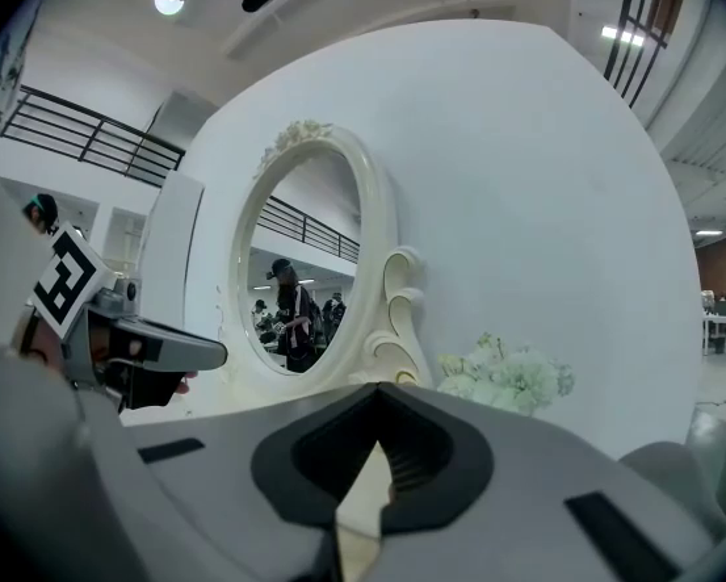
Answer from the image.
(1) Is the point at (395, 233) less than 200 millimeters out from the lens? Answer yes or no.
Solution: No.
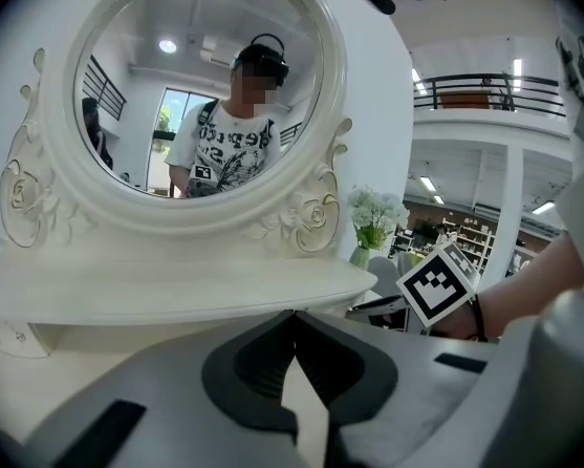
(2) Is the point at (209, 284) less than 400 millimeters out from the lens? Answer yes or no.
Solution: Yes.
